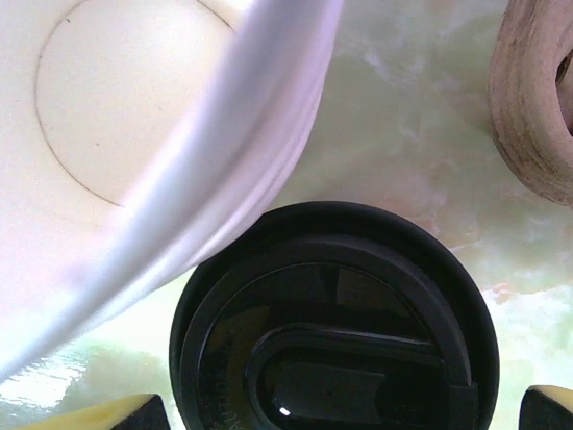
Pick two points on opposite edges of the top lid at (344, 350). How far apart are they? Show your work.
True size ≈ 9.7 cm
Endpoints: (169, 350), (497, 350)
Size in the image = 497 - 169 = 328 px
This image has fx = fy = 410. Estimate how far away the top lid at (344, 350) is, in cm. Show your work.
Depth = focal length * true size / size in the image = 410 * 9.7 / 328 = 12.1 cm
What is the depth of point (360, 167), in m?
0.177
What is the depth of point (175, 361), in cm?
12.0
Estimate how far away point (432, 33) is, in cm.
17.5
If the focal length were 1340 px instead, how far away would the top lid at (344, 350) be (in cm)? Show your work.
Depth = focal length * true size / size in the image = 1340 * 9.7 / 328 = 39.6 cm
